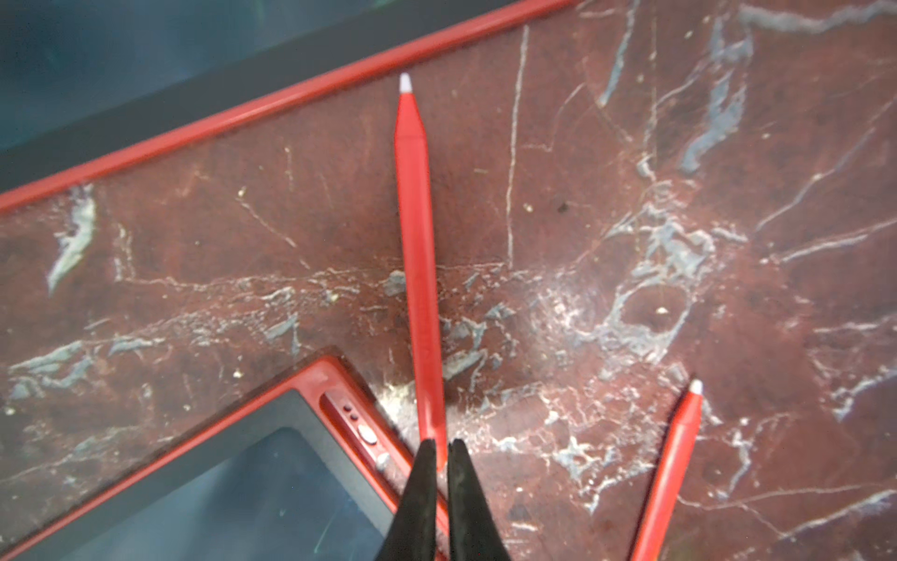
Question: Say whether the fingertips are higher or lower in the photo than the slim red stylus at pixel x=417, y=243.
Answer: lower

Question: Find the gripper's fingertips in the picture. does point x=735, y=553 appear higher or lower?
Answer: lower

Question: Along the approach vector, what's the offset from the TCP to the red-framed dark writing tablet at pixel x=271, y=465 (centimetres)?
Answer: approx. 0.9 centimetres

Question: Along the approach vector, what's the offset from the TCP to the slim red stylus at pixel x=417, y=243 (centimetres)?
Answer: approx. 2.3 centimetres

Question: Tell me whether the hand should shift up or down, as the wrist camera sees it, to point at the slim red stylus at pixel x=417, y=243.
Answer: up

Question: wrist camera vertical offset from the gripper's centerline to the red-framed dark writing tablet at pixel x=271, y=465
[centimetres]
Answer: down: 1.8 centimetres

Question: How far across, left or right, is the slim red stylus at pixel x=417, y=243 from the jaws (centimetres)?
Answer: left: 0.8 centimetres

